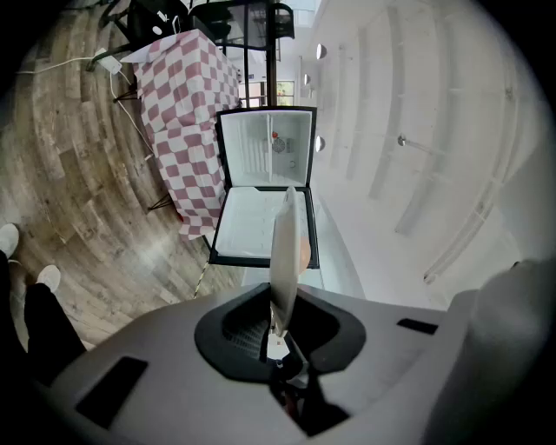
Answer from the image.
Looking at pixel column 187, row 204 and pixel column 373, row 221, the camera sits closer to pixel column 187, row 204.
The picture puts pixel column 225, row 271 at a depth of eight feet.
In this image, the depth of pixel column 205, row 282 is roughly five feet.
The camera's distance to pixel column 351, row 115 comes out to eight feet.
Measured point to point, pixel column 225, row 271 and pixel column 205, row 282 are two feet apart.
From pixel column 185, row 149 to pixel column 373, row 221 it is ten feet.
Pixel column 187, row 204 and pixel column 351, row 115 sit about thirteen feet from each other.
